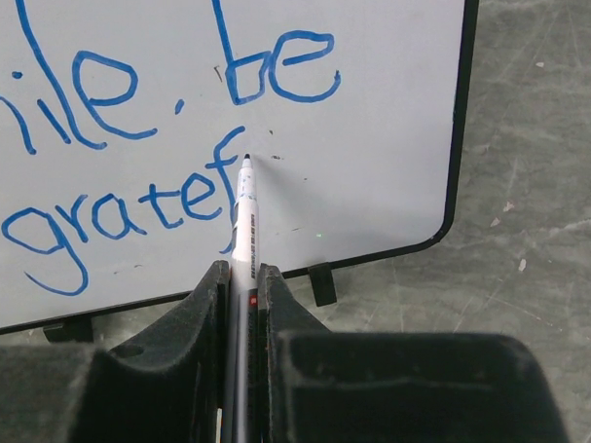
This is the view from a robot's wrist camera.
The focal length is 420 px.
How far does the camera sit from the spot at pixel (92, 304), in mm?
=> 242 millimeters.
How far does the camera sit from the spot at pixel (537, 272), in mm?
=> 281 millimeters.
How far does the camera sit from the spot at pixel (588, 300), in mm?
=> 276 millimeters.
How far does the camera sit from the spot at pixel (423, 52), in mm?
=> 181 millimeters.
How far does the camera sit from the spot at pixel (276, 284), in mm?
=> 119 millimeters.
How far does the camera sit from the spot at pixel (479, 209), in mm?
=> 292 millimeters.
